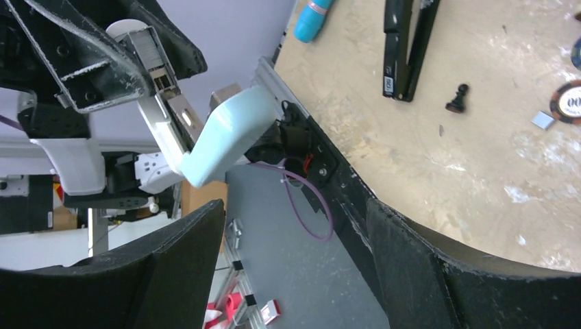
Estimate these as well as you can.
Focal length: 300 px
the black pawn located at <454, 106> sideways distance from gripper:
7.3 inches to the right.
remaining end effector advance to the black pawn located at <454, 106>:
8.1 inches.
